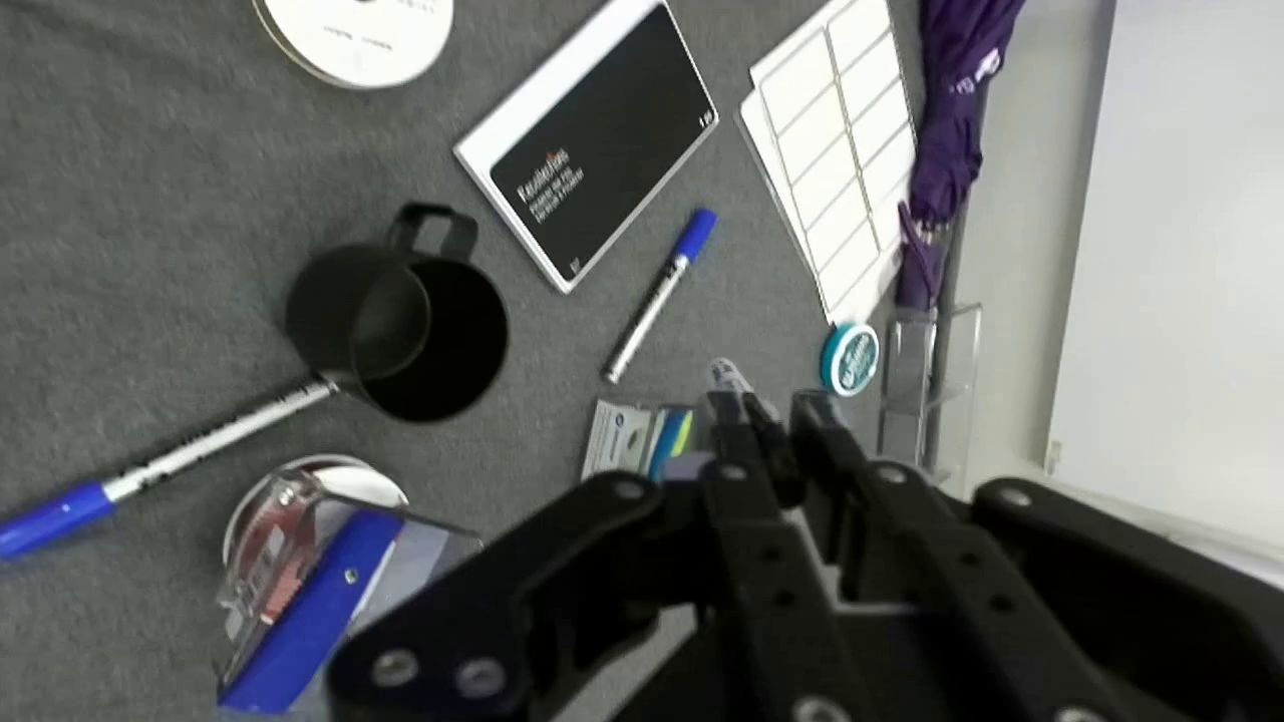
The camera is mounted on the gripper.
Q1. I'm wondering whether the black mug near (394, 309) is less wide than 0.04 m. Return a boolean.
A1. False

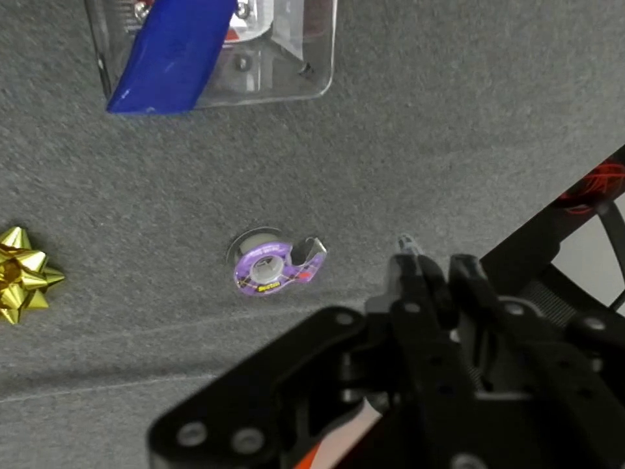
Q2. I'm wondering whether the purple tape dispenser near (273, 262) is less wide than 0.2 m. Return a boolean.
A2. True

